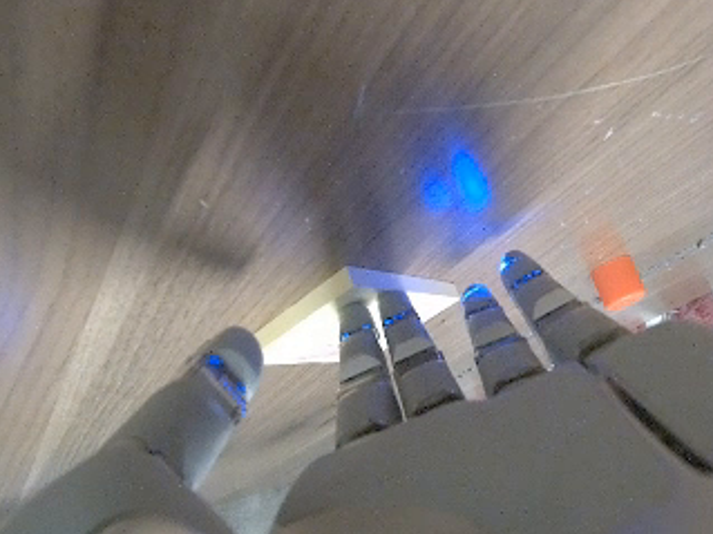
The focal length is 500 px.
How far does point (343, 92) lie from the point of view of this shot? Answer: 117 millimetres.
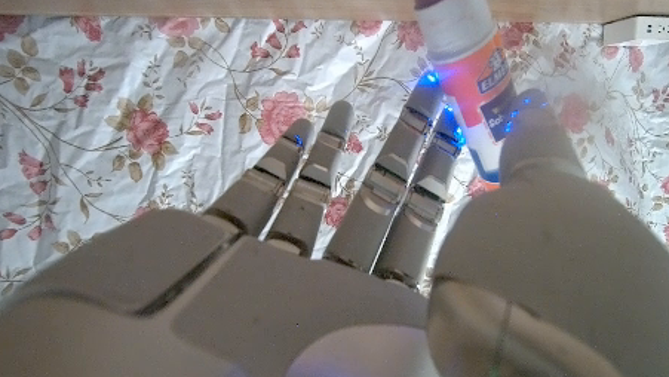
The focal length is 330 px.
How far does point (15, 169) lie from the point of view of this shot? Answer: 509 millimetres.
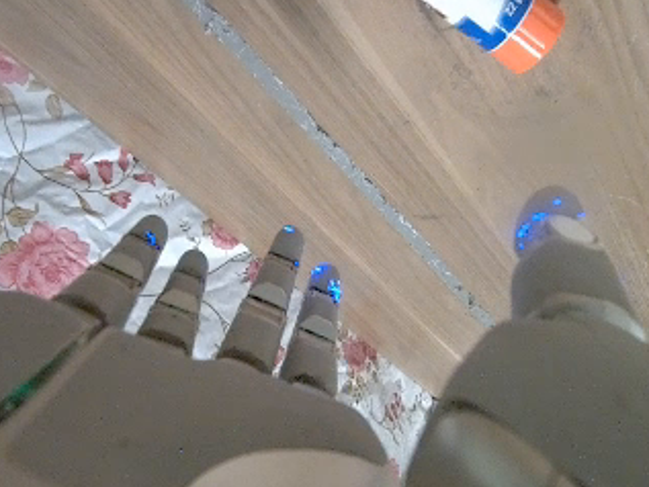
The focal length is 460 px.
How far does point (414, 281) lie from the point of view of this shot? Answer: 491 millimetres.
